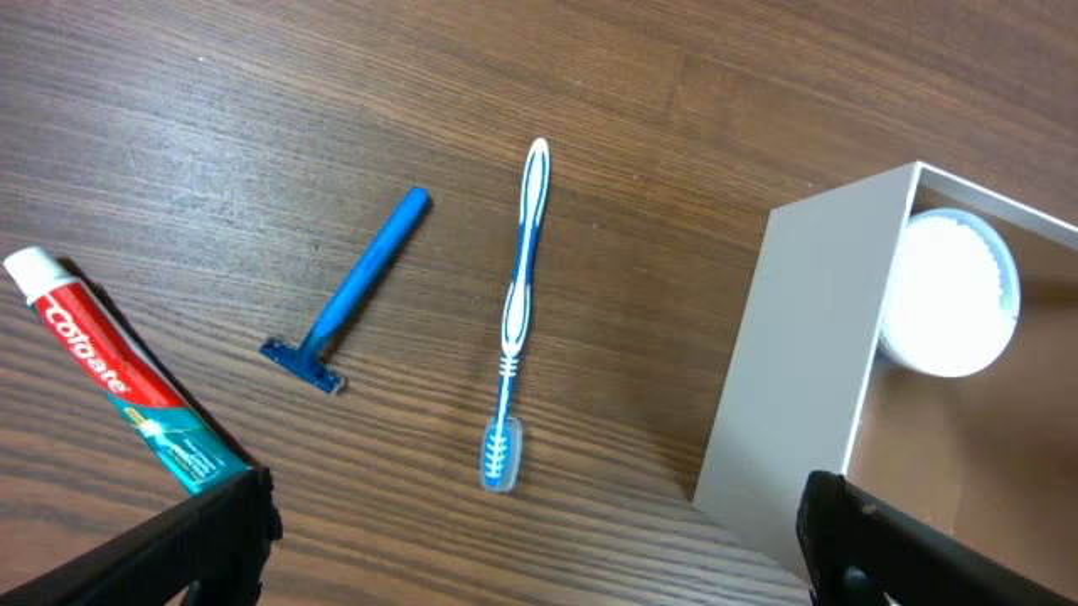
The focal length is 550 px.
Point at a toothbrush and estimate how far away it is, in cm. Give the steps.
Location: (502, 436)
Edges: (496, 489), (545, 141)
Size in the image = sqrt((545 - 496)**2 + (489 - 141)**2) = 351 px
Physical size ~ 18.5 cm
Depth = focal length * physical size / size in the image = 550 * 18.5 / 351 = 29.0 cm
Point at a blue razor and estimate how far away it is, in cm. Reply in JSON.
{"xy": [293, 359], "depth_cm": 26.4}
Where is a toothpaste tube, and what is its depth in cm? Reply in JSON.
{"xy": [192, 451], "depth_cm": 25.3}
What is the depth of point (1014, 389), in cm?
33.7
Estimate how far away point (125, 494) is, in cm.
25.8
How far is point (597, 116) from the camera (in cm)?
31.1
